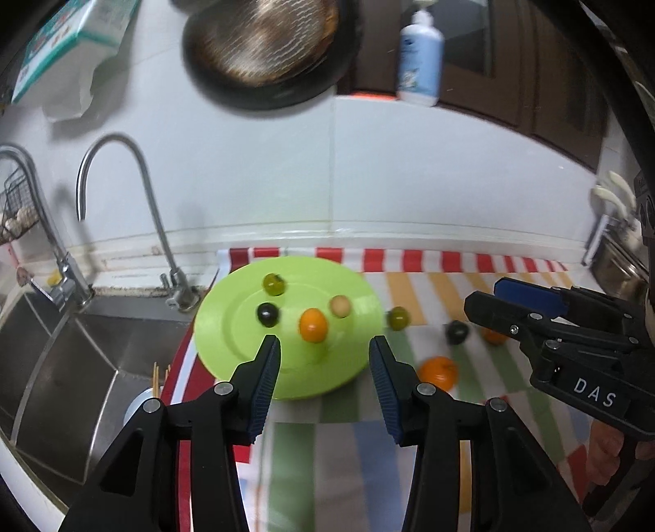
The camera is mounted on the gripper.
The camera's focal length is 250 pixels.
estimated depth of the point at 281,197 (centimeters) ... 34.9
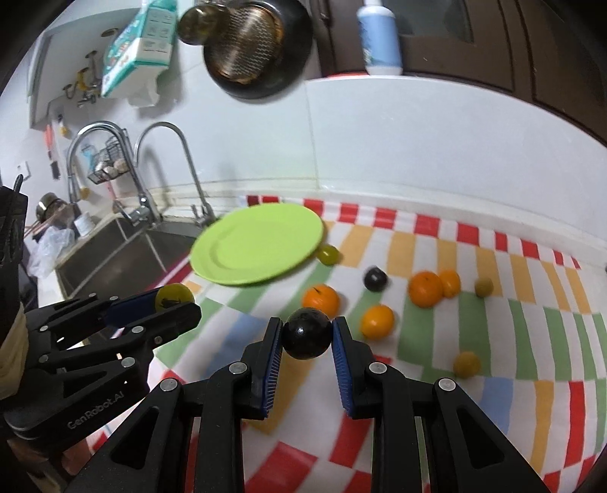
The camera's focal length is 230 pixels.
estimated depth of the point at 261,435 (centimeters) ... 15.6
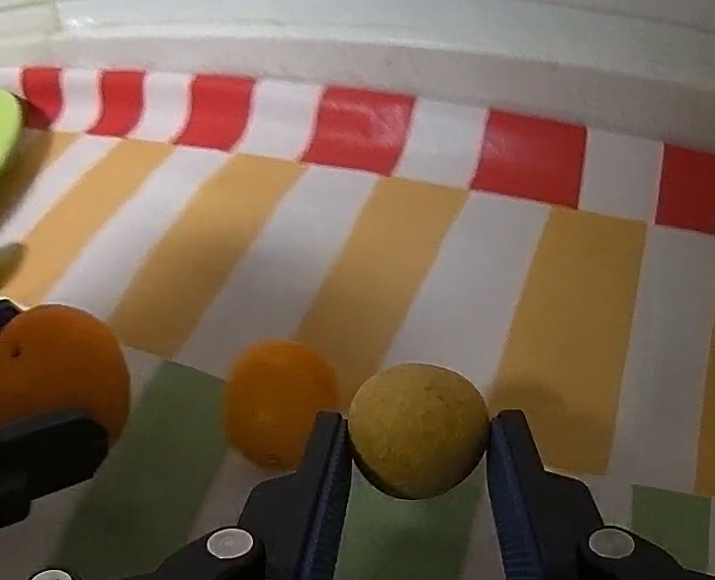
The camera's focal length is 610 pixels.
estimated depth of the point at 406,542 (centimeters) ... 14.7
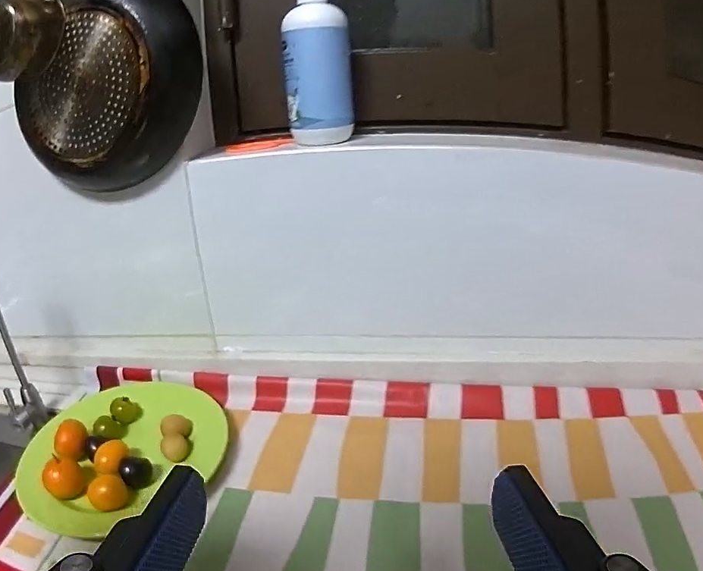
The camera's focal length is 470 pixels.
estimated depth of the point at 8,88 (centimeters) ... 39.8
